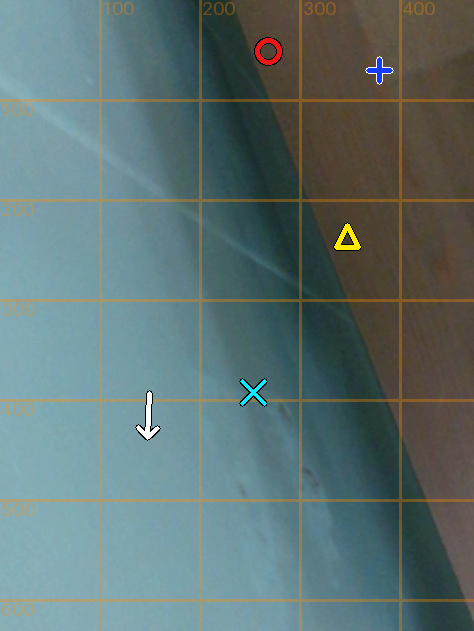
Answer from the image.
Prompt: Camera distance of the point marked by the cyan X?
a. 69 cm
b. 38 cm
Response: b

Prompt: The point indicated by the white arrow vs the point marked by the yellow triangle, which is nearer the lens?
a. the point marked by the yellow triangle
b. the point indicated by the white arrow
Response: b

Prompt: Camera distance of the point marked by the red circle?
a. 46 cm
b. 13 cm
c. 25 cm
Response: a

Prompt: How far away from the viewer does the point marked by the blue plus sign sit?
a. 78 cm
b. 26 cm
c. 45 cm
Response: c

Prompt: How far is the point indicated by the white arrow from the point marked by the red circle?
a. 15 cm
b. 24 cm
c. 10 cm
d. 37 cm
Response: b

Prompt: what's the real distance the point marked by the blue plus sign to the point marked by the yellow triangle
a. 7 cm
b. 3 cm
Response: a

